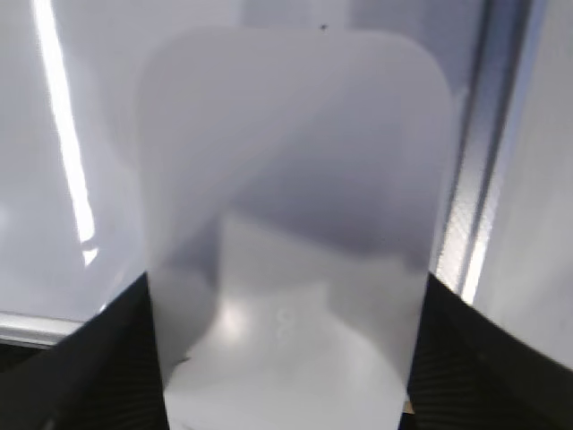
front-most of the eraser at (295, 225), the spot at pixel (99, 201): The eraser at (295, 225)
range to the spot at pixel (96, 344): 3 in
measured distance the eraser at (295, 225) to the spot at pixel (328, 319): 1 in
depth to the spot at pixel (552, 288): 8 in
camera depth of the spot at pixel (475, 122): 6 in
